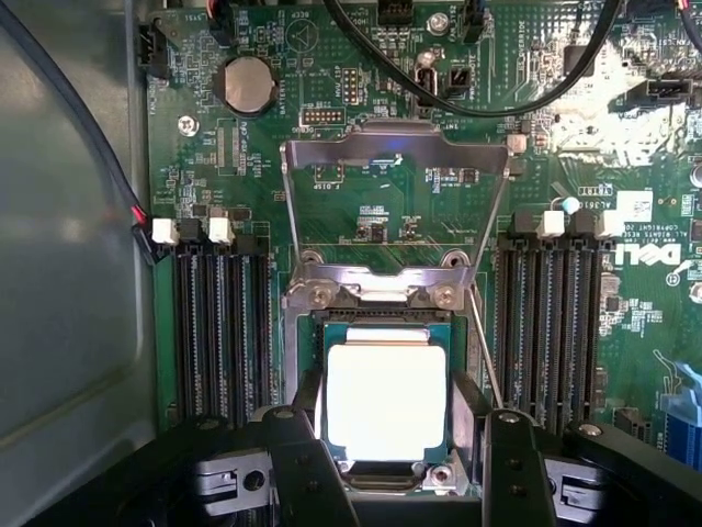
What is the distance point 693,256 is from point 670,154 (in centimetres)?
4.0

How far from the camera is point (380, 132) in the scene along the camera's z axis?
0.11 metres

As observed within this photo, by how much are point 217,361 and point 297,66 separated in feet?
0.39

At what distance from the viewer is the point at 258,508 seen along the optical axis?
10.0 centimetres

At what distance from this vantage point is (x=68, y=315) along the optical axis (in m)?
0.13

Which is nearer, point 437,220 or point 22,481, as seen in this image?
point 22,481

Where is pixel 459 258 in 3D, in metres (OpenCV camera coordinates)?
(0.042, -0.004, 0.166)

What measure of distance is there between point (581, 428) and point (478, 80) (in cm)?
12.4

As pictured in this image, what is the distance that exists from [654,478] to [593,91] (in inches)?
5.32

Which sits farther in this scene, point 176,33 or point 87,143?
point 176,33

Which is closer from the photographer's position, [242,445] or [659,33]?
[242,445]

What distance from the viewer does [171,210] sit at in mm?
170

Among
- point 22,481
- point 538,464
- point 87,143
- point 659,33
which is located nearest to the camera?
point 538,464

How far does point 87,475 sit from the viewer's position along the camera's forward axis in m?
0.14

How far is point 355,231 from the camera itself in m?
0.17

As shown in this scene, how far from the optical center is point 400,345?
145 millimetres

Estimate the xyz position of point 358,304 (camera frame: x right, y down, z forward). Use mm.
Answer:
(3, 14, 164)

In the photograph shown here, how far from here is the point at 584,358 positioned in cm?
16.4

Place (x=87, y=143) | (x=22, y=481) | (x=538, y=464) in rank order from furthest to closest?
1. (x=87, y=143)
2. (x=22, y=481)
3. (x=538, y=464)

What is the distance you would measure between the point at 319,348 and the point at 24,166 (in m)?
0.11

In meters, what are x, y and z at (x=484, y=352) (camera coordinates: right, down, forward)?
(0.051, 0.032, 0.165)

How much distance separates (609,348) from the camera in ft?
0.55

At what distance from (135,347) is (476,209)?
0.462 ft
